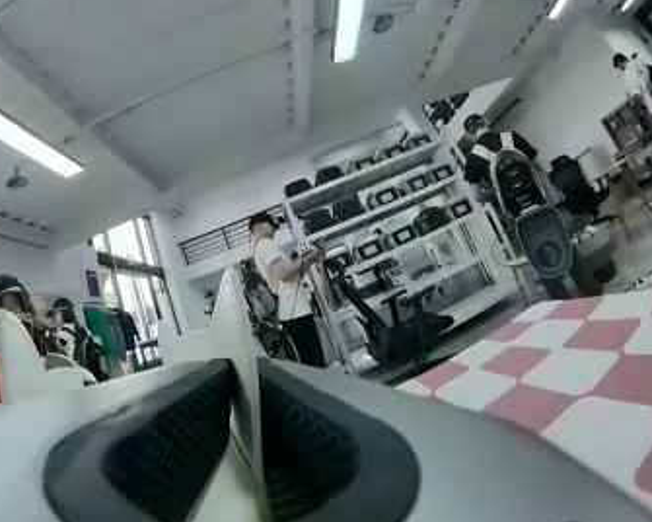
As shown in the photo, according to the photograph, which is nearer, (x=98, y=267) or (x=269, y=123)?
(x=269, y=123)

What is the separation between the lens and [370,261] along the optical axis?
3.039 meters

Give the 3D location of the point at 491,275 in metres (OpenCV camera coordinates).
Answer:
(2.082, 0.218, 3.725)

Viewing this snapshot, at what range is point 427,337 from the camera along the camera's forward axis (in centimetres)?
201.6

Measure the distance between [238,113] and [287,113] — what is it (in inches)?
26.70

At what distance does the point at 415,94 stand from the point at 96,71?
3954mm

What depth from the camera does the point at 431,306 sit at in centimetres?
392.6

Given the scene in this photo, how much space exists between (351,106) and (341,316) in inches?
107.34

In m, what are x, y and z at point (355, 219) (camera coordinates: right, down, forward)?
(0.304, -0.421, 3.064)

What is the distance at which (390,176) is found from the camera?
3502 millimetres

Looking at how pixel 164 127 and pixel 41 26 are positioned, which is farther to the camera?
pixel 164 127

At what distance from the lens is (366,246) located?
3.071 meters

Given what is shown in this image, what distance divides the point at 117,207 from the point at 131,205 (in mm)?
213

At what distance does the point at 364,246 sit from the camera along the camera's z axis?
3.066m

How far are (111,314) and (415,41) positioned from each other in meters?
5.540

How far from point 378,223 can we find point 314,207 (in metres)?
0.763

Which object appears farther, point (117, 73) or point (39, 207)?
point (39, 207)

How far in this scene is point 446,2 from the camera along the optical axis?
2.503 meters

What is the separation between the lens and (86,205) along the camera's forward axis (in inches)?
115.81

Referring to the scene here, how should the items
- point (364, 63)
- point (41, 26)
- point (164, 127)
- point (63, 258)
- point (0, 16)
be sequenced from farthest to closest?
point (63, 258) → point (364, 63) → point (164, 127) → point (41, 26) → point (0, 16)

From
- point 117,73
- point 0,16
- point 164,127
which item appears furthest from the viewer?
point 164,127

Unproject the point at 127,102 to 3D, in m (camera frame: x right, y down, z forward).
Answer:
(-1.626, -1.340, 1.866)

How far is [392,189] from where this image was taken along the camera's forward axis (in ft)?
10.429
